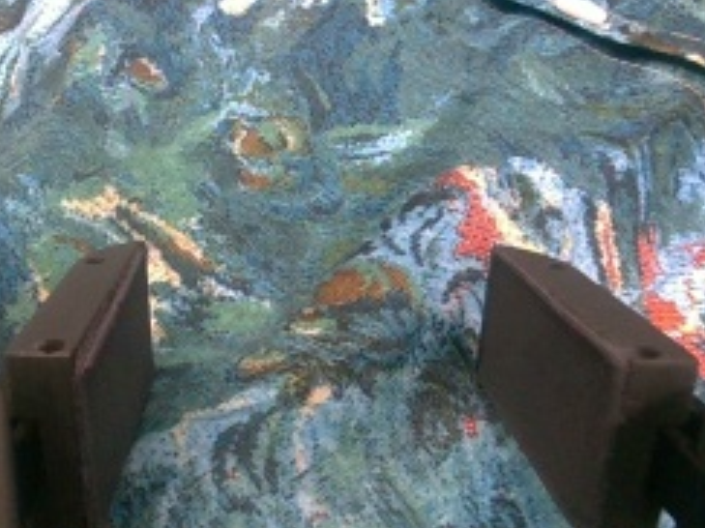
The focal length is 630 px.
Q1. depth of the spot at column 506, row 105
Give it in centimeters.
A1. From the viewpoint of this photo, the spot at column 506, row 105 is 14.2 cm away.

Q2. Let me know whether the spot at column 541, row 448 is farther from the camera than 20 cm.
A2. no

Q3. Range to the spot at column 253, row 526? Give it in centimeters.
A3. Looking through the camera, the spot at column 253, row 526 is about 9.1 cm away.

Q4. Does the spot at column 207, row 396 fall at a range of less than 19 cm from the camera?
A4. yes

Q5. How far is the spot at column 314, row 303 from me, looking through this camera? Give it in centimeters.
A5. Relative to the camera, the spot at column 314, row 303 sits at a depth of 11.2 cm.

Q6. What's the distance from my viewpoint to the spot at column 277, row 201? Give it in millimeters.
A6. The z-distance from the camera to the spot at column 277, row 201 is 124 mm.

